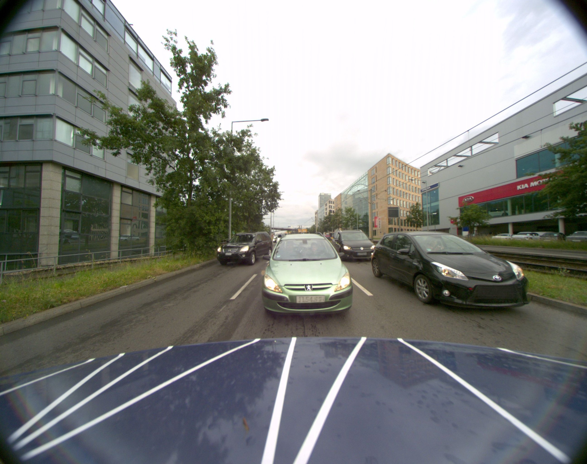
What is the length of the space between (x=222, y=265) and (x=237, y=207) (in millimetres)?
15652

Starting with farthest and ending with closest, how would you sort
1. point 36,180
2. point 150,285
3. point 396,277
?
point 36,180 → point 150,285 → point 396,277

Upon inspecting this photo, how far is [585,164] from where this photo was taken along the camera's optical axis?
1654 centimetres

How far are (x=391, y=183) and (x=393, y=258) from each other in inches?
2853

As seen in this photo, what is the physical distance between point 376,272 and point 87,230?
2335 cm

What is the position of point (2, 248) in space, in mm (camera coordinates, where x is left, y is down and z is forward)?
(21725, 1035, 15314)

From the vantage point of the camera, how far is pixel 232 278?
781 centimetres

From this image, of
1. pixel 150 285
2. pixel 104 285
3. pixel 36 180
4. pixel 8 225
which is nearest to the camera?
pixel 104 285

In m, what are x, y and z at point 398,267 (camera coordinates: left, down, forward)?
(-2.56, 0.82, 5.08)

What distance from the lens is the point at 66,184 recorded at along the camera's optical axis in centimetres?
1627

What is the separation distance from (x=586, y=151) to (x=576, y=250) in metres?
8.21

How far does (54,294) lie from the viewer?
16.0ft

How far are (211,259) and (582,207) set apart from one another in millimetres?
31512

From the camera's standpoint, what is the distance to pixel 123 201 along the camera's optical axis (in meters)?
22.5

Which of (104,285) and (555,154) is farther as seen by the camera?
(555,154)

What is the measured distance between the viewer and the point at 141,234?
2374cm

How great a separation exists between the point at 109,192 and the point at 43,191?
4789 mm

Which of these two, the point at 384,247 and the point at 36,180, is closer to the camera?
the point at 384,247

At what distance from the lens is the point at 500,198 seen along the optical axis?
3419 centimetres

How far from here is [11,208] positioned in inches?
604

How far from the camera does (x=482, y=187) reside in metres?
37.2

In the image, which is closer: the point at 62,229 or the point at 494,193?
the point at 62,229

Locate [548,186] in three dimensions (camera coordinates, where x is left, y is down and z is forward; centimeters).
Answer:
(-2038, -382, 1658)
